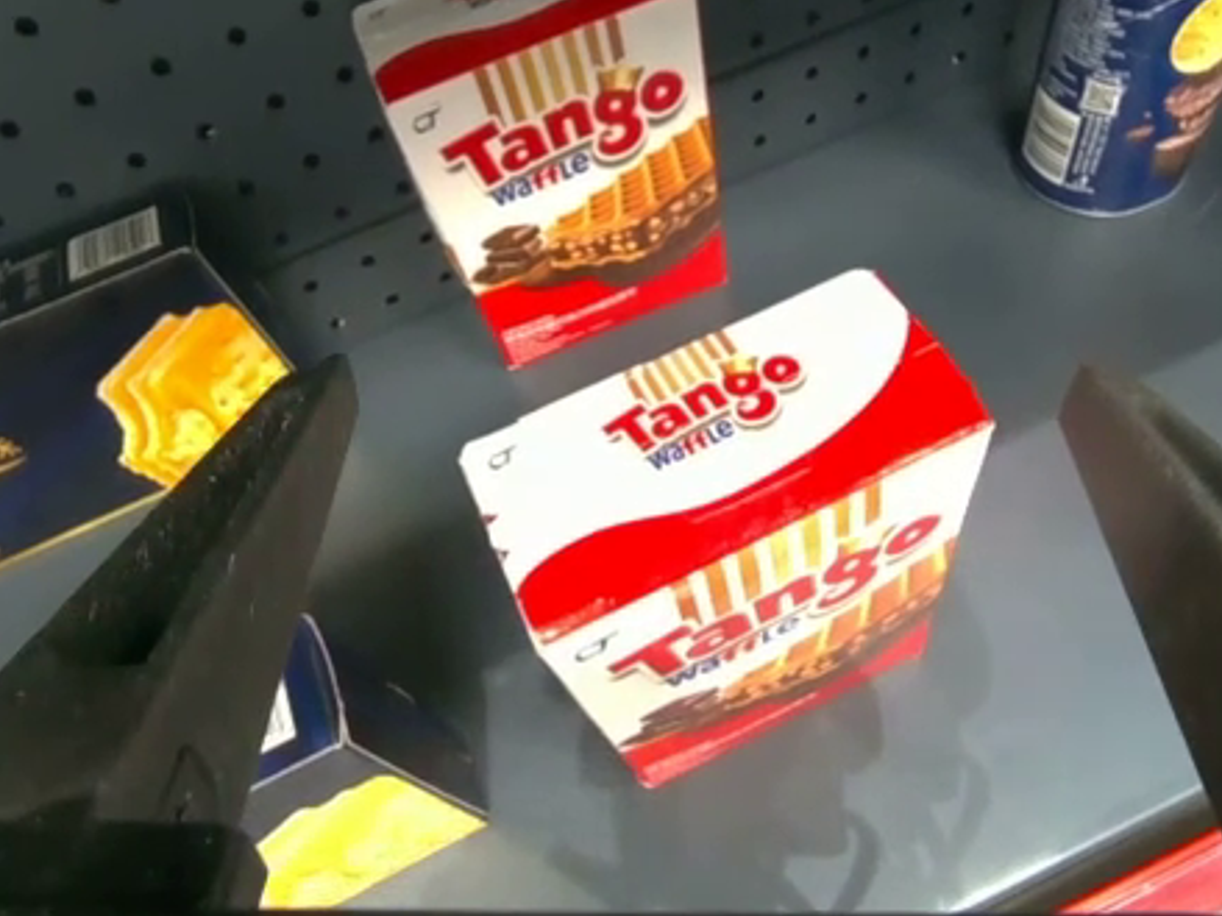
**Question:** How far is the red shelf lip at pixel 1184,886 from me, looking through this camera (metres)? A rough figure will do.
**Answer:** ~0.25 metres

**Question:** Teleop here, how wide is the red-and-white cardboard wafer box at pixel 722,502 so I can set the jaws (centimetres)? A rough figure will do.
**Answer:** ~10 centimetres

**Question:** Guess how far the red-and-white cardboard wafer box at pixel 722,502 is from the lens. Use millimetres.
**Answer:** ~174 millimetres

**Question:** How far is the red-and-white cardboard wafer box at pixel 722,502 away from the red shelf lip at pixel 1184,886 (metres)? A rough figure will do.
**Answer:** ~0.19 metres

